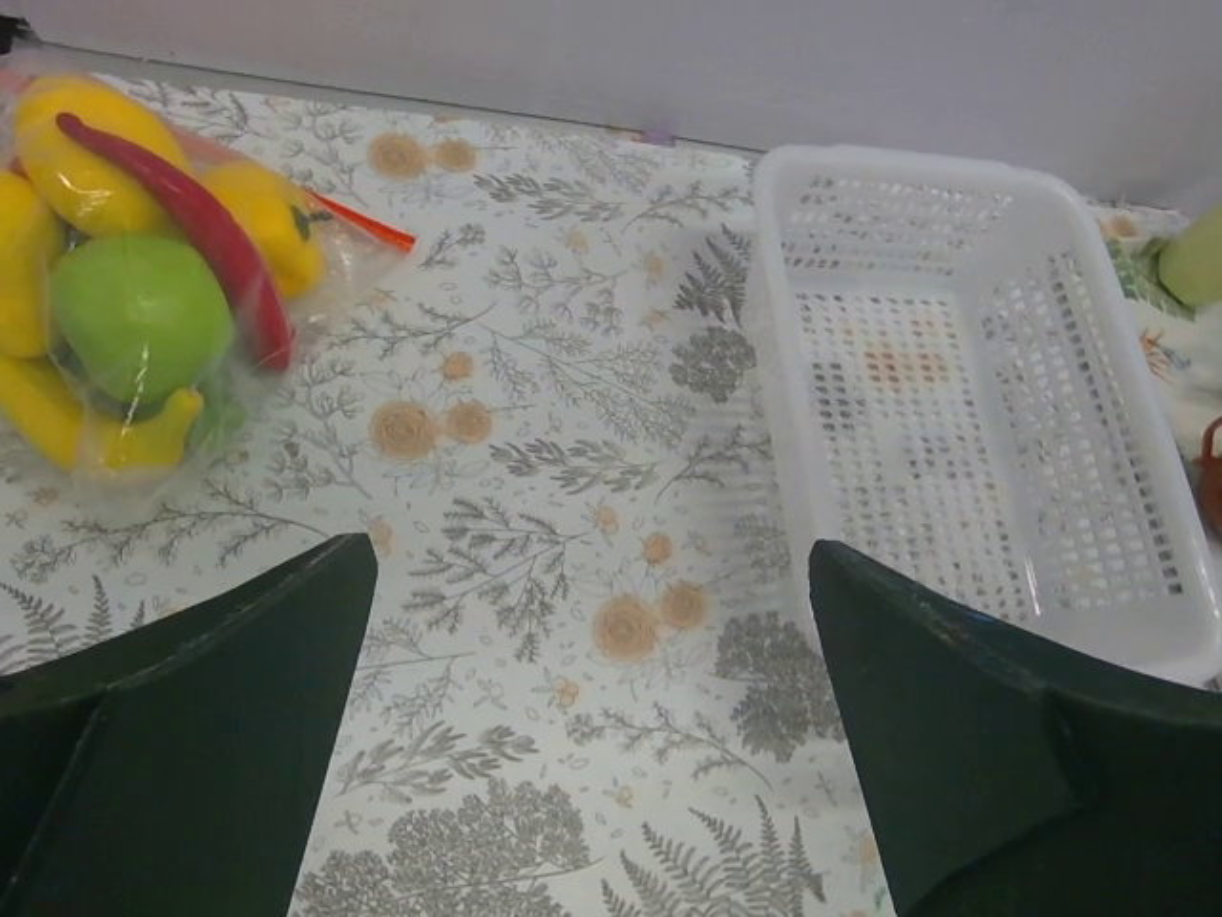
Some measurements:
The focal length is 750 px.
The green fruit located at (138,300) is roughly 72mm across.
